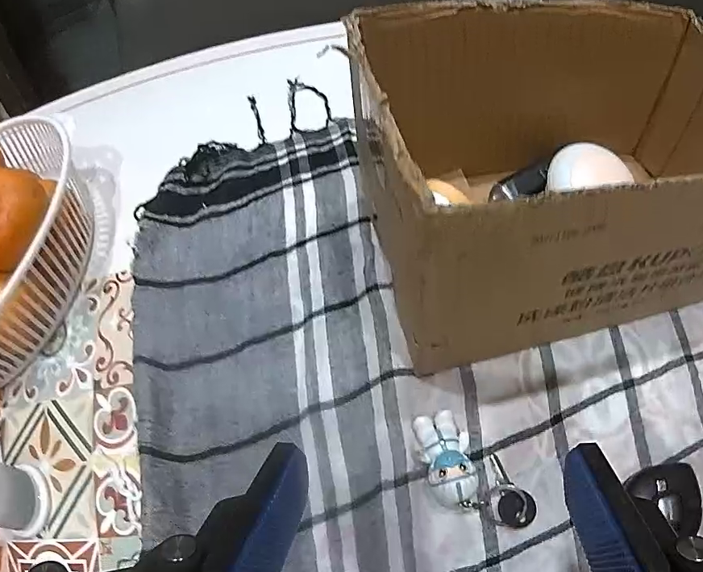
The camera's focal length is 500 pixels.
Less than 50 centimeters from the camera: is that where the open cardboard box at pixel (x=603, y=278) is?
Answer:
Yes
Is distance camera to the spot at (x=231, y=421) smaller than 10 centimeters?
Answer:
No
What's the length of the vector from the open cardboard box at pixel (x=603, y=278) to the small white-and-blue figure keychain at pixel (x=447, y=464) in cm? A rough figure will do.
Answer:
12 centimeters
the small white-and-blue figure keychain at pixel (x=447, y=464) further from lens than the white dome at pixel (x=587, y=165)
Answer:
No
distance from camera to the spot at (x=688, y=548) in cm? A rough figure will do.
Answer:
6 centimeters
Which is further off, the round black disc at pixel (x=663, y=488) or the spot at (x=263, y=39)?
Answer:
The spot at (x=263, y=39)
Compute the depth of the spot at (x=155, y=151) in camera coordinates. Answer in cm. A rough figure will do.
Answer:
42 centimeters
